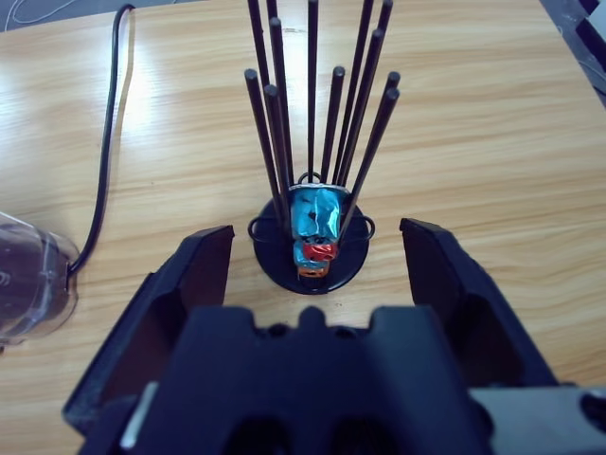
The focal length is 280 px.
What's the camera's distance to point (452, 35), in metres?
0.370 metres
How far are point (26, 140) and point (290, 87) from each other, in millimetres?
300 millimetres
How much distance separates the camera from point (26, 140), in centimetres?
30.0 centimetres
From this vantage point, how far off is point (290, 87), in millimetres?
333 millimetres
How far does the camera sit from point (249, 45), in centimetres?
35.1 centimetres
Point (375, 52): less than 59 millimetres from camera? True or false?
false
